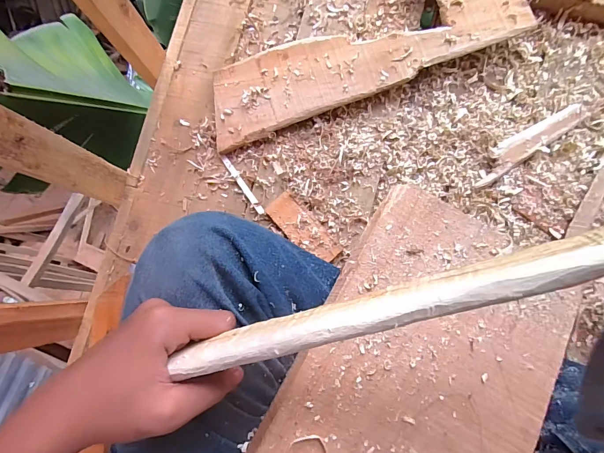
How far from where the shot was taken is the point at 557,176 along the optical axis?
474 mm

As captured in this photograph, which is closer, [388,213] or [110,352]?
[110,352]

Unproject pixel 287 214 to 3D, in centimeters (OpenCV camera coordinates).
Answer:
(-2.1, -1.7, 49.5)

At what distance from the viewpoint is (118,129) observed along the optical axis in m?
0.94

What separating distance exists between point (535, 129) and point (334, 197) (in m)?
0.29

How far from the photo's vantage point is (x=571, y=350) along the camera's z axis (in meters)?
0.44

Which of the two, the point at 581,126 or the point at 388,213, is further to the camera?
the point at 581,126

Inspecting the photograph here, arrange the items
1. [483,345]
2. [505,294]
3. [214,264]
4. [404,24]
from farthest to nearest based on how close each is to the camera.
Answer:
[404,24] > [483,345] > [214,264] > [505,294]

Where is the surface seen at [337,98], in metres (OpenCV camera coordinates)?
(0.051, -0.182, 0.495)

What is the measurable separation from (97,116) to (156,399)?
0.88 meters

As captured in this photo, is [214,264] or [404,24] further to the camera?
[404,24]

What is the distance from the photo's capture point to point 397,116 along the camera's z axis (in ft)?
1.67

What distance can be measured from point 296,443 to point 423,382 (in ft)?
0.35

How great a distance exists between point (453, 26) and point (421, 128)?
14.1cm

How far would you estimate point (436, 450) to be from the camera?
266 millimetres

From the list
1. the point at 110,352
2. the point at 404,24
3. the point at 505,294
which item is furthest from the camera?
the point at 404,24

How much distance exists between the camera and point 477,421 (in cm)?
27.6

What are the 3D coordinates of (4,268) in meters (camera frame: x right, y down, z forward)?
(-1.736, 0.243, 2.039)

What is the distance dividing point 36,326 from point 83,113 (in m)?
0.59

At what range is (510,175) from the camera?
0.48 metres

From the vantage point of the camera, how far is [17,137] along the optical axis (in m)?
0.35

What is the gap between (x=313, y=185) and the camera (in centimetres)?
50.9

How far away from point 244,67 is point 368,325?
18.50 inches
